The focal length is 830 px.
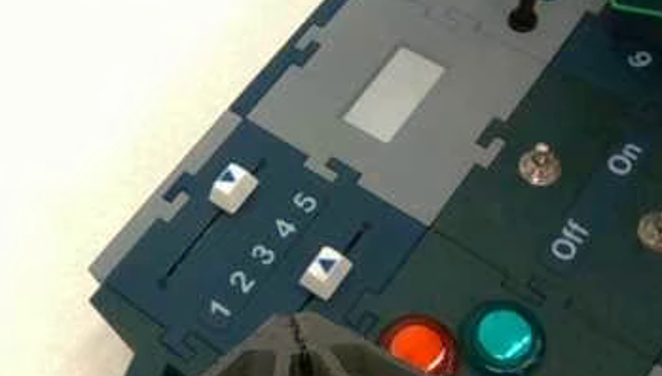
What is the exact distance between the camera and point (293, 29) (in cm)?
51.7

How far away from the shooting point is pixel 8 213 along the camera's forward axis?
1.520 feet

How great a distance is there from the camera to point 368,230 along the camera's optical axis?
353 mm

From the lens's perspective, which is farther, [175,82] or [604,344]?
[175,82]

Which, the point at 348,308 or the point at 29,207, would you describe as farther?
the point at 29,207

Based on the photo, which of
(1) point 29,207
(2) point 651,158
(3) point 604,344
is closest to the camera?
(3) point 604,344

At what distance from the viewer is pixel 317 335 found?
123 mm

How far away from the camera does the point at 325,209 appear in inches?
14.15

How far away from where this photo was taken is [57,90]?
50.4 centimetres

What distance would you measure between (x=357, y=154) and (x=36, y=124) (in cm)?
22.8

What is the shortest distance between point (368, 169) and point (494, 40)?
9.0cm

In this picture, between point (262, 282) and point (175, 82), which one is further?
point (175, 82)

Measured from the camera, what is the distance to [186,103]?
0.494 m

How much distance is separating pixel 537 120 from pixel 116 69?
0.266 metres

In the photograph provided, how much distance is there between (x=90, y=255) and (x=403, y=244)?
192 millimetres

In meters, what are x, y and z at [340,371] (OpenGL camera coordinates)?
(0.001, -0.024, -0.109)

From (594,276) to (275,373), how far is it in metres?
0.258

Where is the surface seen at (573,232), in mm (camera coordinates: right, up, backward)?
(98, -19, -350)

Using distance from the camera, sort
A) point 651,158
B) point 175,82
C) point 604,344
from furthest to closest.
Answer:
point 175,82 > point 651,158 > point 604,344

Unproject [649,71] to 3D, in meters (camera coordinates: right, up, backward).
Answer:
(0.141, 0.052, -0.385)

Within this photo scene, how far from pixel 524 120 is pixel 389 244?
0.278ft

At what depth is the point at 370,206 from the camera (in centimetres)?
35.9

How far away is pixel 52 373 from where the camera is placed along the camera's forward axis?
0.418 metres
